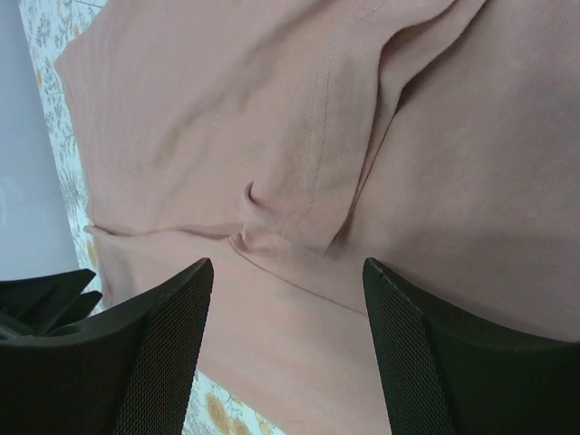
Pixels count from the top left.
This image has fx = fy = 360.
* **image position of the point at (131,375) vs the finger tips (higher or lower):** lower
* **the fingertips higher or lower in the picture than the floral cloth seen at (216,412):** higher
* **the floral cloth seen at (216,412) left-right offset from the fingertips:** left 0.07 metres
